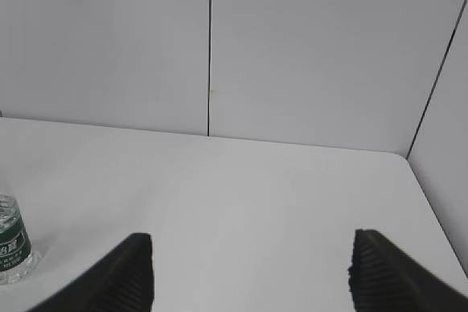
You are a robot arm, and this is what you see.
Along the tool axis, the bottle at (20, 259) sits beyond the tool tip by 27 cm.
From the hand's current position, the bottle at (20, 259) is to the left.
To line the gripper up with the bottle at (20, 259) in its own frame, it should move 25 cm to the left and 19 cm down.
